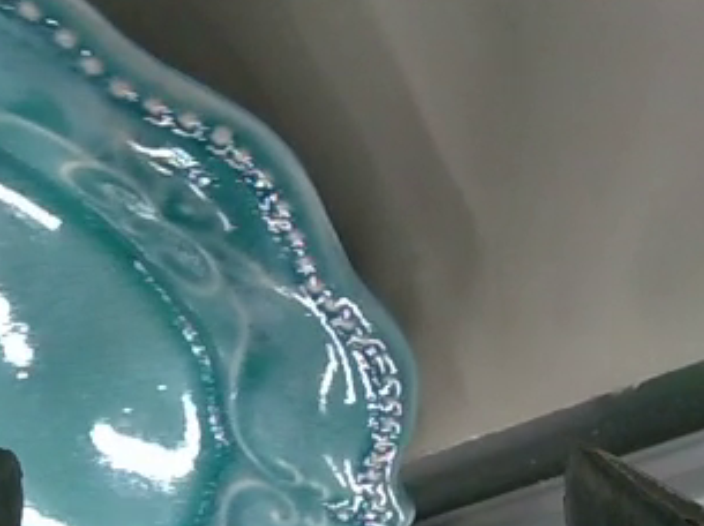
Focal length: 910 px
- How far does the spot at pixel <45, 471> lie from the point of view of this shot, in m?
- 0.179 m from the camera.
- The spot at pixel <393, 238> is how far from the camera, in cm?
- I'd say 16.0 cm.
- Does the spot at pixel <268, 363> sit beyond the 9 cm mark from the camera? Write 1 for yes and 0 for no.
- 1
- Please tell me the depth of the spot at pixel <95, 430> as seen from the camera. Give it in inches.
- Its depth is about 6.8 in.
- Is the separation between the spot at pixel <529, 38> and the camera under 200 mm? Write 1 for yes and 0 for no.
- 1
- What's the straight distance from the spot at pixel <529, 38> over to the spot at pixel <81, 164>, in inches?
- About 2.8 in, straight-line.
